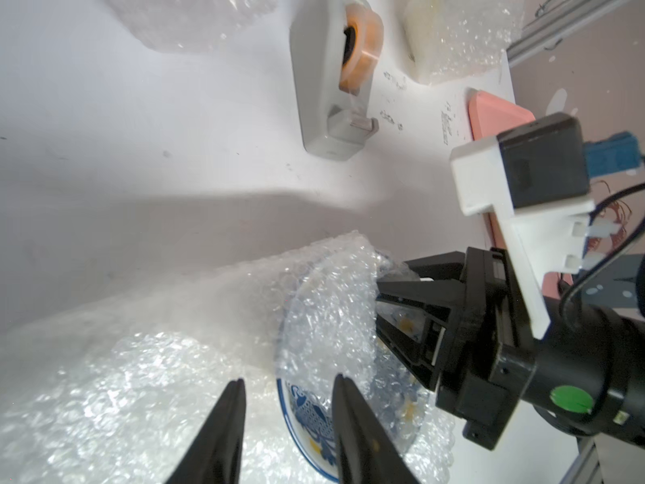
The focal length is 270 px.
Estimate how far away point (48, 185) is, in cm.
13.4
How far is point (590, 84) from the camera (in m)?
0.500
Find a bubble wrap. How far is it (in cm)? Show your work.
Pixel: (461, 34)
Endpoints: (408, 42), (513, 42)
Span in pixels = 513 − 408 = 105 px
Actual span ≈ 10.9 cm
Depth = focal length × actual span ÷ span in pixels = 270 × 10.9 ÷ 105 = 28.0 cm
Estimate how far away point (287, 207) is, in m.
0.207
